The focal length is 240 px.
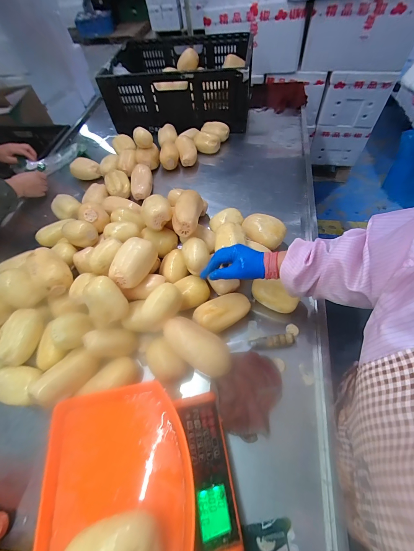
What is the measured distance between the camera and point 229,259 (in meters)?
0.492

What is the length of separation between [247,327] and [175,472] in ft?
1.045

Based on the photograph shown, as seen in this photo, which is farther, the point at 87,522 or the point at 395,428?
the point at 87,522

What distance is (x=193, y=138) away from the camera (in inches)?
36.18

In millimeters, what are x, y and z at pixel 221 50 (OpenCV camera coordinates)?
(62, -946, 1017)

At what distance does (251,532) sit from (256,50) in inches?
66.36

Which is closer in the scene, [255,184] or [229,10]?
[255,184]

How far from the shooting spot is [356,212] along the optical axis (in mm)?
1669

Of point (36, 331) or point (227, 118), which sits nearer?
point (36, 331)

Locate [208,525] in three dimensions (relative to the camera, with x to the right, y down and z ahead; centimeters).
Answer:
(0.2, 38.8, 37.5)

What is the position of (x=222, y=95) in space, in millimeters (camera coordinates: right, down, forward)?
(58, -672, 905)

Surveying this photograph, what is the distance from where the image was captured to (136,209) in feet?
2.469

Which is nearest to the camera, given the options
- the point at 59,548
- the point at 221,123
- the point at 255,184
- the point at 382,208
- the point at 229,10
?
the point at 59,548

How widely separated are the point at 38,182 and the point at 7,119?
1471mm

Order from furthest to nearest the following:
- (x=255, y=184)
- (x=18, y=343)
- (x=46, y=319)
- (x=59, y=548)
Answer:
(x=255, y=184), (x=46, y=319), (x=18, y=343), (x=59, y=548)

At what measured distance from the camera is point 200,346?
18.47 inches

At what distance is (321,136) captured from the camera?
1.512 meters

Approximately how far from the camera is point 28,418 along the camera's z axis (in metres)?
0.560

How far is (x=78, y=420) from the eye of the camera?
421 millimetres

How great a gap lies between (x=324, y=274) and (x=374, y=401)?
0.723 feet

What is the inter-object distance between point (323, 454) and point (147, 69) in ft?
4.928

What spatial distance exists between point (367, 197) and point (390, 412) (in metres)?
1.921

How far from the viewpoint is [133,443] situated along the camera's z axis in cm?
39.6
